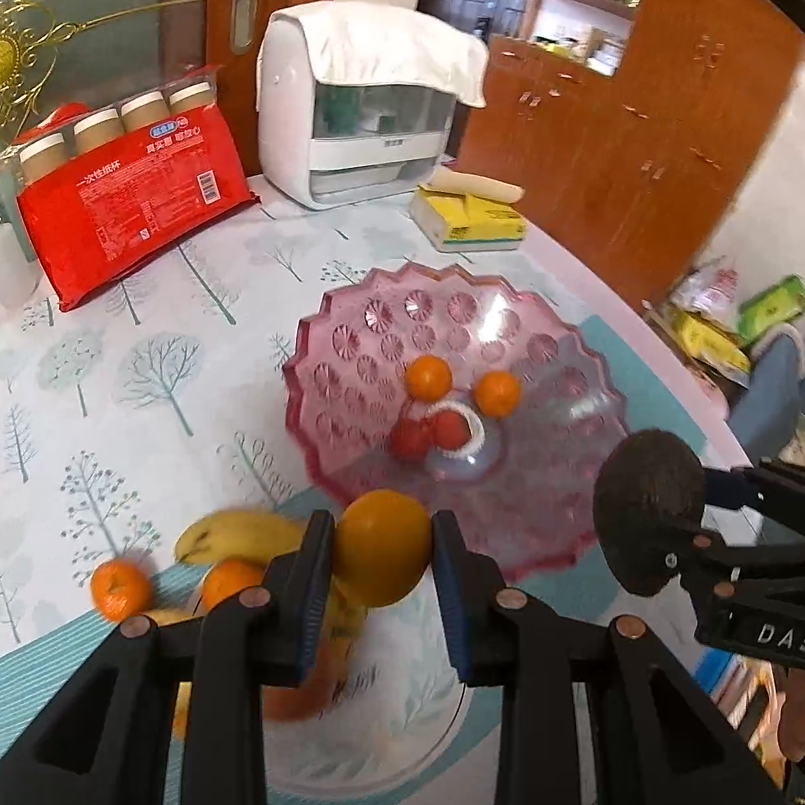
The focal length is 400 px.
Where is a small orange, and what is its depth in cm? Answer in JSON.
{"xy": [430, 379], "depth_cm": 32.0}
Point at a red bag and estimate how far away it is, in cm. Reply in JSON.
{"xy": [123, 200], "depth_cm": 32.1}
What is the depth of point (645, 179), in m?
1.173
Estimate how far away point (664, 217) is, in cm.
119.7
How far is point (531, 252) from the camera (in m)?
0.518
